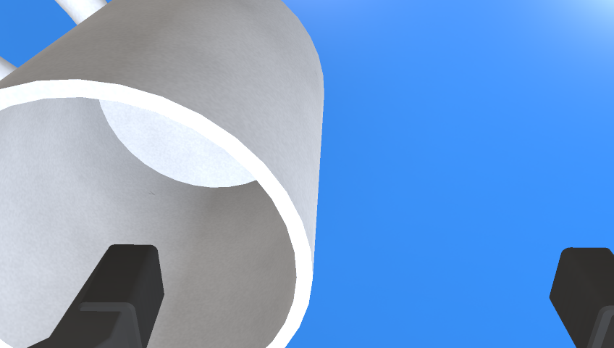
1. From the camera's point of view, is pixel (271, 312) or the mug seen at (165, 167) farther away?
mug seen at (165, 167)
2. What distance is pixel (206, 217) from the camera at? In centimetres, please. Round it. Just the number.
18
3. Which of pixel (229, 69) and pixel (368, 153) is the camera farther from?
pixel (368, 153)
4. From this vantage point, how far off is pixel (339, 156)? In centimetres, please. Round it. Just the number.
19
